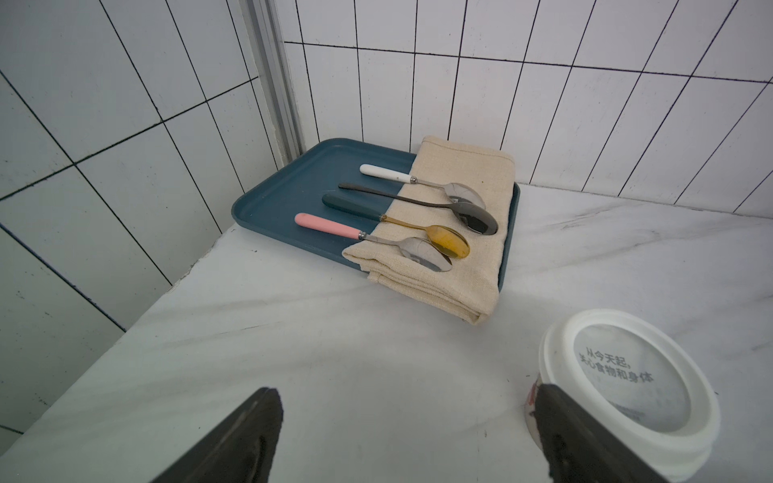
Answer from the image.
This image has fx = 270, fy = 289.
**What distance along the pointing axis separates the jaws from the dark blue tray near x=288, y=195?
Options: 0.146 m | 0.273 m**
0.273 m

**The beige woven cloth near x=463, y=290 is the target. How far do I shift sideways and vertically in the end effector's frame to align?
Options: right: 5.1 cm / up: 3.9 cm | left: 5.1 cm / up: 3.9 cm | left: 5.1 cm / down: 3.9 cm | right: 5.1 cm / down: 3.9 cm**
right: 5.1 cm / down: 3.9 cm

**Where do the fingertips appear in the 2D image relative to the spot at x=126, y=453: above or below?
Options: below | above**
above

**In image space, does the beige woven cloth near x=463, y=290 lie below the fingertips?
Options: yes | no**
no

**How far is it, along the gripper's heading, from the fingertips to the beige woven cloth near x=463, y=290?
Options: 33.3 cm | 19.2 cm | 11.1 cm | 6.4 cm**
11.1 cm

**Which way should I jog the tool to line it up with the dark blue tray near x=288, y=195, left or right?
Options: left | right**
left

